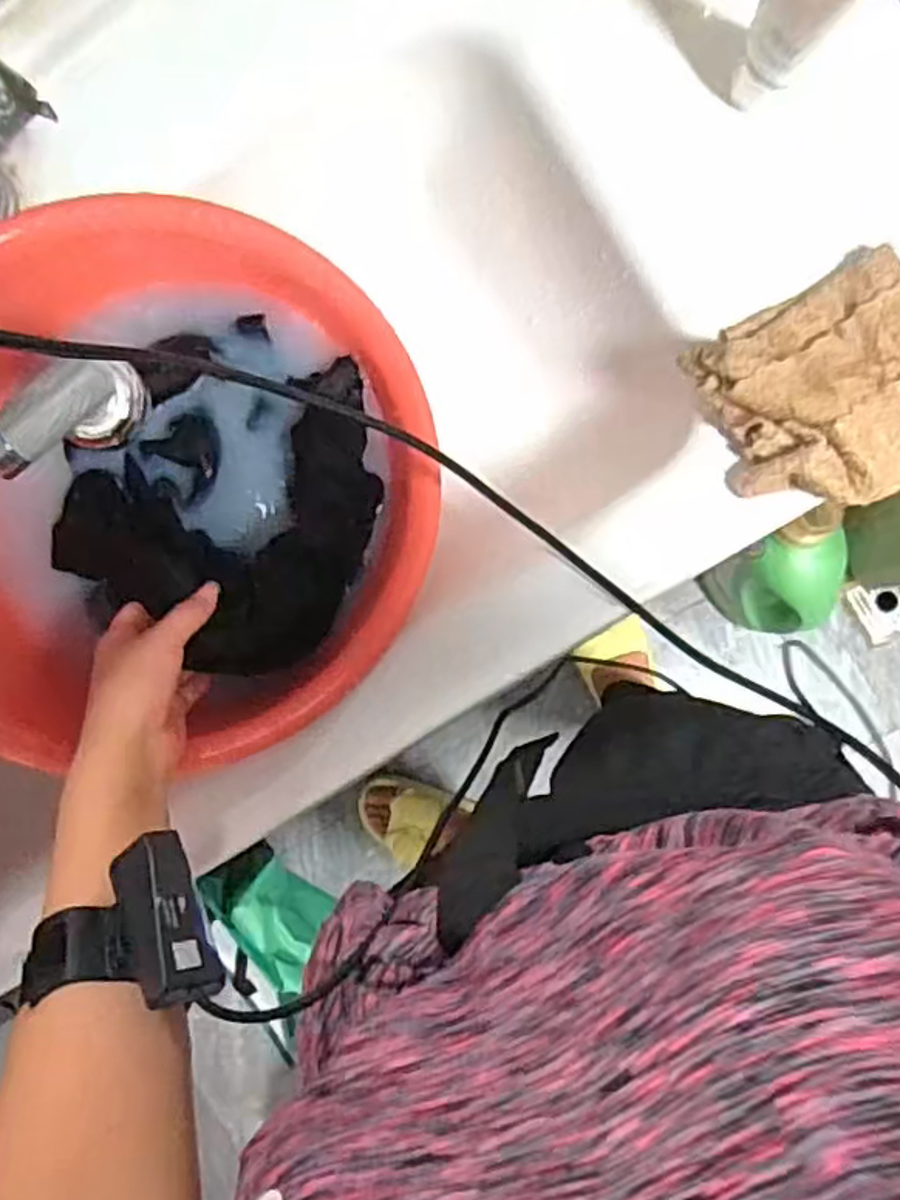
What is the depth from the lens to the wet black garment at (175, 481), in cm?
58.7
